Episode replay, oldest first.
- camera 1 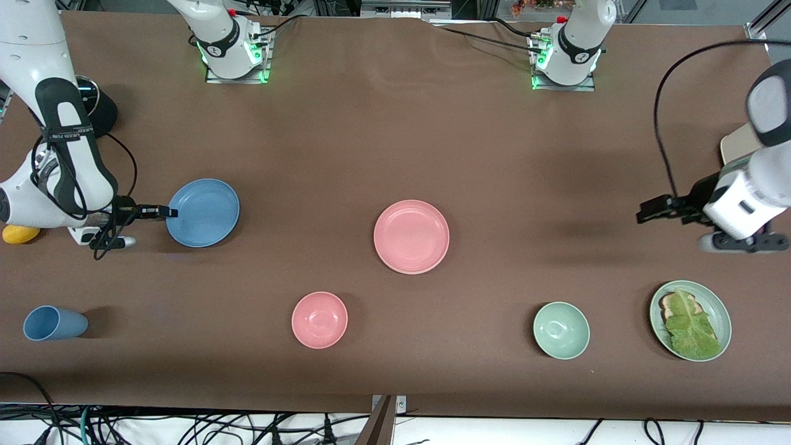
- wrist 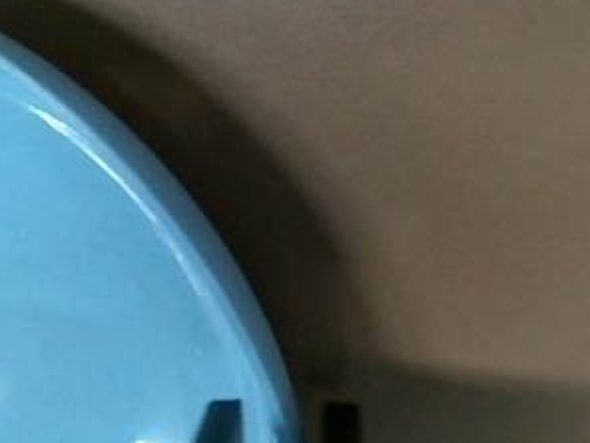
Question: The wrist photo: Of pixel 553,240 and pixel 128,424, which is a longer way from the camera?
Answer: pixel 128,424

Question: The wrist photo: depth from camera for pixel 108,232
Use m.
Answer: 0.168

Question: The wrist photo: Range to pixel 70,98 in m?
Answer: 0.131

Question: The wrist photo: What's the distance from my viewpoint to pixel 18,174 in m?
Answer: 0.171

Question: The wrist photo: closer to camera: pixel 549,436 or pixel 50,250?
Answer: pixel 549,436

